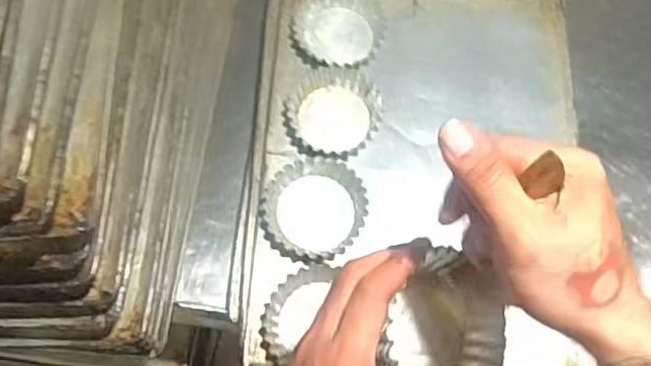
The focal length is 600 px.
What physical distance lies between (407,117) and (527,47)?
0.164 m

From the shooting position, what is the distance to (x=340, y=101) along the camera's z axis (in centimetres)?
65.7

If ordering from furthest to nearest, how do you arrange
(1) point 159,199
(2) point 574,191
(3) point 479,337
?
(1) point 159,199 > (3) point 479,337 > (2) point 574,191

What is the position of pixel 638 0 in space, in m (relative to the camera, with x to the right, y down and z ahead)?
(0.391, -0.228, 0.727)

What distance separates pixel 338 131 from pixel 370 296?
0.319 metres

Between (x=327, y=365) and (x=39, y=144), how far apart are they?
0.211 m

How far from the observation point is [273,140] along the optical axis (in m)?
0.640

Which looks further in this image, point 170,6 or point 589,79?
point 589,79

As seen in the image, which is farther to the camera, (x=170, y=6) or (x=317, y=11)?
(x=317, y=11)

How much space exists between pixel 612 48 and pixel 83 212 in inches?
24.42

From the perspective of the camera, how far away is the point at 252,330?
565 millimetres

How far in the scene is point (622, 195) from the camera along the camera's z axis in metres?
0.646

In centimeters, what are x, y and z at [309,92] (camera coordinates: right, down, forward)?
(-1.7, -9.9, 65.4)

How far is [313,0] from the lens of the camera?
0.692 meters

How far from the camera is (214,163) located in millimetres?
670

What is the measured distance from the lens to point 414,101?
2.152ft

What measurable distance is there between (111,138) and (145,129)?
5.7 cm

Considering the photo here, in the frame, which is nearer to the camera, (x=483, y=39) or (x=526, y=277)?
(x=526, y=277)

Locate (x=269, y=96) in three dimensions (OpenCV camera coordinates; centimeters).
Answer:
(-6.1, -9.5, 66.0)

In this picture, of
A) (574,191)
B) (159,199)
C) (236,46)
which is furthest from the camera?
(236,46)

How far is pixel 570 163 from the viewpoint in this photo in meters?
0.286

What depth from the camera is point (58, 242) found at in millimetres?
397

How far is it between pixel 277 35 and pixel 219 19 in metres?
0.075
